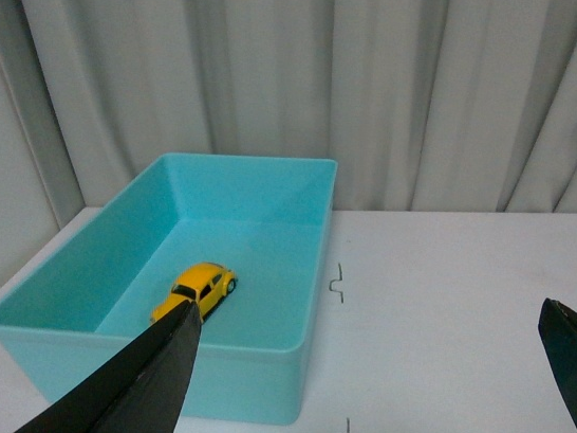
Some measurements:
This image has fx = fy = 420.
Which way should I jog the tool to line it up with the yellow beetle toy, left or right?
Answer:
left
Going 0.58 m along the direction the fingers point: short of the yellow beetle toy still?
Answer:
No
